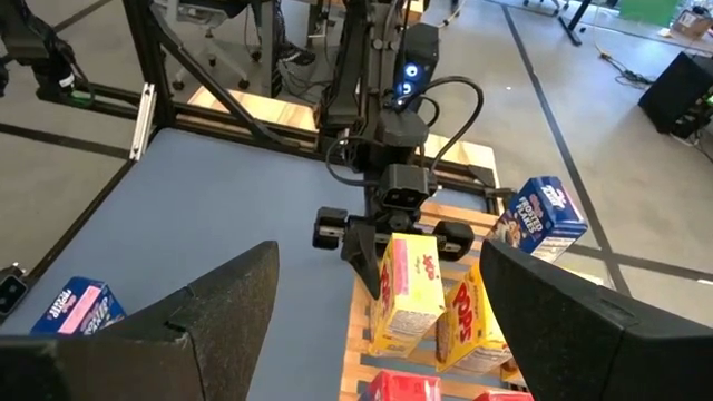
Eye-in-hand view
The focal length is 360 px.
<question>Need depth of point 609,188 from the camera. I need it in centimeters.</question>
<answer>232.2</answer>
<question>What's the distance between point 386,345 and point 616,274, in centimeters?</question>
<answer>202.4</answer>
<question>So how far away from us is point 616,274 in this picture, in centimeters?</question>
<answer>185.8</answer>
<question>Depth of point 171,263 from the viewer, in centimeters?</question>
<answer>58.8</answer>
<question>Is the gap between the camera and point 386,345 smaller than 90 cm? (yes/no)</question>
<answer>Yes.</answer>
